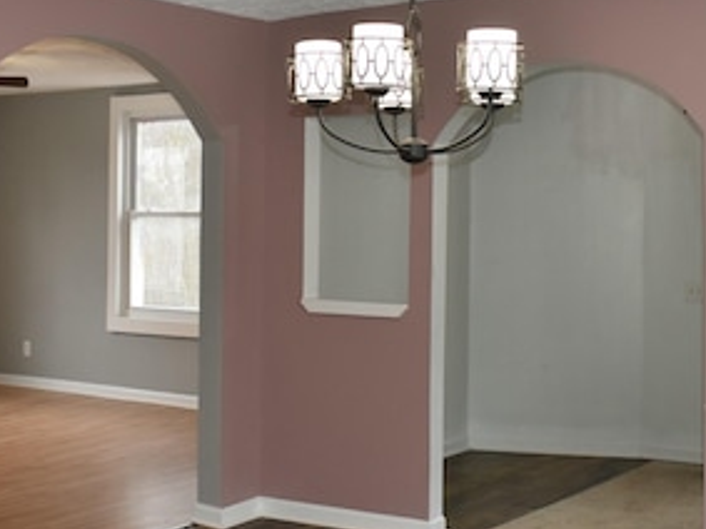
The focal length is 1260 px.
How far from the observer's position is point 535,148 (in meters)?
7.71

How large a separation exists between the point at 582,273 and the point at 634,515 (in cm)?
189

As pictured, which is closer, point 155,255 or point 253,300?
point 253,300

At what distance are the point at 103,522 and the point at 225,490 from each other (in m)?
0.61

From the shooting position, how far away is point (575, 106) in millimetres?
7616

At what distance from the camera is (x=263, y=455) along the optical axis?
242 inches

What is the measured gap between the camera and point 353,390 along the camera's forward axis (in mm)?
5895

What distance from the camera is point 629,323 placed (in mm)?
7553

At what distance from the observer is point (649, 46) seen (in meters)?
5.11

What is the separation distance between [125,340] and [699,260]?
4.51 m

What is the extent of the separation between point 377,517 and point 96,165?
5.03 metres

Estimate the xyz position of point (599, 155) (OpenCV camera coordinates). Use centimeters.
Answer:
(150, -66, 757)

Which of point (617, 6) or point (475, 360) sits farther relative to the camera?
point (475, 360)

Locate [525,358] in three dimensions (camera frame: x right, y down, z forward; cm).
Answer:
(106, 57, 778)

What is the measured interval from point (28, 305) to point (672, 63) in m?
6.73

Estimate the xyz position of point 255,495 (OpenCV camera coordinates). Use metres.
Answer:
(-0.47, 1.11, 6.14)

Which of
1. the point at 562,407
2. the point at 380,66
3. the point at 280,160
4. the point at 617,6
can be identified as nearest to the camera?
the point at 380,66

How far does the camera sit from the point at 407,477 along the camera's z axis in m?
5.74

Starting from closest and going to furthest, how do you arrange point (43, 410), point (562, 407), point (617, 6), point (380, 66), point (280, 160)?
point (380, 66), point (617, 6), point (280, 160), point (562, 407), point (43, 410)

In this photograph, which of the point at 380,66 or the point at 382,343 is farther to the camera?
the point at 382,343

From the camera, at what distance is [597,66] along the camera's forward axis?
524cm

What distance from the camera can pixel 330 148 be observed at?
611 centimetres

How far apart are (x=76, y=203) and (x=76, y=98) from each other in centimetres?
86
